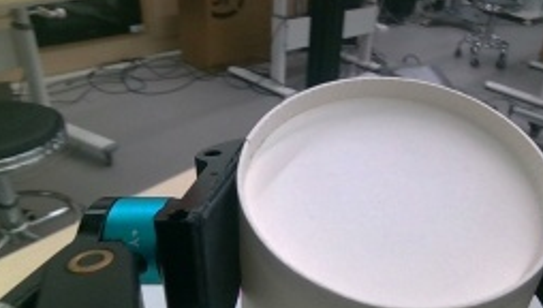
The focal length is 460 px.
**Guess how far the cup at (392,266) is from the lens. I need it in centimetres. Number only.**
7.5

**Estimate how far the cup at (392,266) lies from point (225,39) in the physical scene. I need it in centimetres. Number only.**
258.6

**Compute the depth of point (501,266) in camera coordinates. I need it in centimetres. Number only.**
7.3

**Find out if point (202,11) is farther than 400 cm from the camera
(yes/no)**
no

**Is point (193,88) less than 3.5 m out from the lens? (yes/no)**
yes

